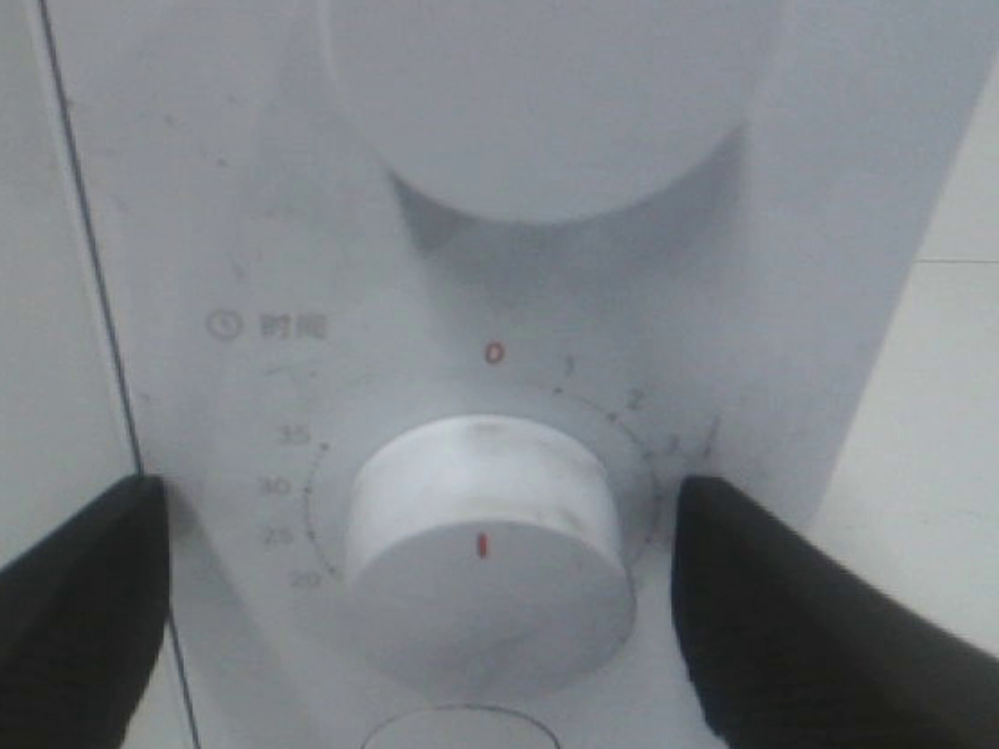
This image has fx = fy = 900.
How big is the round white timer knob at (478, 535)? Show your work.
Actual size ≈ 3.8 cm
Edge pixels: (455, 419), (510, 694)
Apparent size = √((510 − 455)² + (694 − 419)²) = 280 px
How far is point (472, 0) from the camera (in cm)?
7.0
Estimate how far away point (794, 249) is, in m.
0.101
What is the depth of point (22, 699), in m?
0.076
